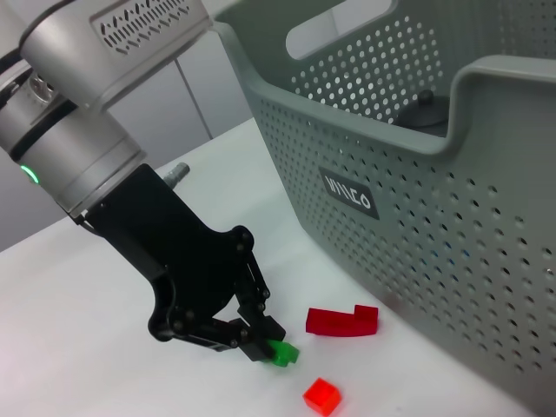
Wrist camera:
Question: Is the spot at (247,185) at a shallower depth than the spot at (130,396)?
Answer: No

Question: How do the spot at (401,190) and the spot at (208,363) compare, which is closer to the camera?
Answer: The spot at (401,190)

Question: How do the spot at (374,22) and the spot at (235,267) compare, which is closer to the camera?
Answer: The spot at (235,267)

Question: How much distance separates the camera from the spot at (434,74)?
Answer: 511 millimeters

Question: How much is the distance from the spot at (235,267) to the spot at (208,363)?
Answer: 105 millimeters

